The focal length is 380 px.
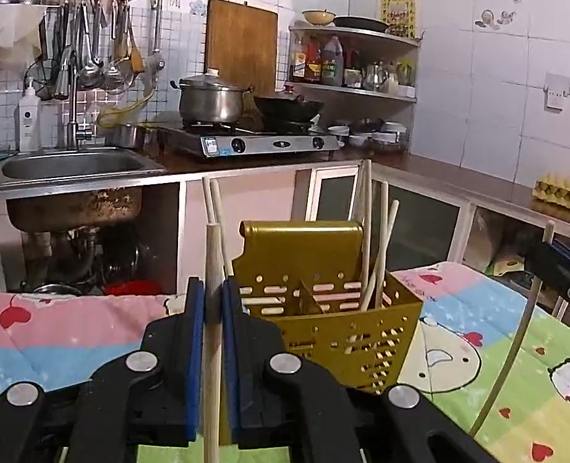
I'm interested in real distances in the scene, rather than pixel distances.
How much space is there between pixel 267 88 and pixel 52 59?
109.7cm

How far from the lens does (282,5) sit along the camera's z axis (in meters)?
1.83

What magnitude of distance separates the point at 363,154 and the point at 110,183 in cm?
125.4

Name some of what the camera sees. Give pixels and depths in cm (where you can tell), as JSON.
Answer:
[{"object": "gas stove", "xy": [256, 142], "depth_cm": 135.3}, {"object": "yellow perforated utensil holder", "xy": [327, 327], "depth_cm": 25.5}, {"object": "steel sink", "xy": [70, 167]}, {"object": "pale wooden chopstick", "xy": [211, 426]}, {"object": "corner counter", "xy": [491, 198], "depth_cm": 132.3}]

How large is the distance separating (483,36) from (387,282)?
193.8 cm

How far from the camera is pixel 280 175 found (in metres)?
1.45

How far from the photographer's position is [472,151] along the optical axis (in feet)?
6.08

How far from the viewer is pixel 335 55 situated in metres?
1.93

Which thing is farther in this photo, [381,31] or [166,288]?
[381,31]

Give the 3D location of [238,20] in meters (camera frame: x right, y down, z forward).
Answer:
(-0.194, -1.025, 1.651)

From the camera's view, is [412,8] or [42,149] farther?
[412,8]

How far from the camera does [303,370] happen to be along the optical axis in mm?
74

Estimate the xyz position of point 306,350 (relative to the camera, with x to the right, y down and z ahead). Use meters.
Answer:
(0.017, 0.082, 0.257)

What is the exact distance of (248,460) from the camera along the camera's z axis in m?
0.26

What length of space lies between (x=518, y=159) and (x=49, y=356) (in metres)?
2.03

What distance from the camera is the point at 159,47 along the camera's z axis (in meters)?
1.45

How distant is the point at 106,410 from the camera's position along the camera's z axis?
0.183ft
